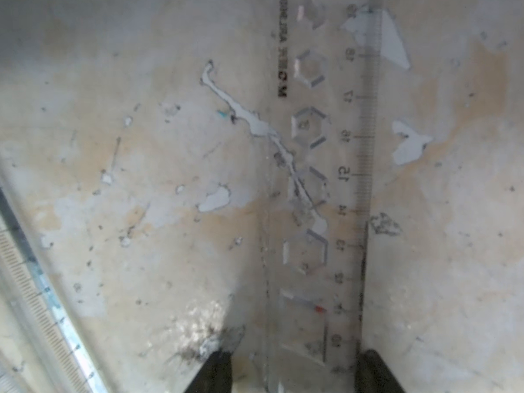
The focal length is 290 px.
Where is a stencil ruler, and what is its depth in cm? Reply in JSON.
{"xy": [327, 2], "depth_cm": 7.9}
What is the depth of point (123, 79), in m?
0.08
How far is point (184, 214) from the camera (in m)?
0.09
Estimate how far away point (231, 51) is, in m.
0.08
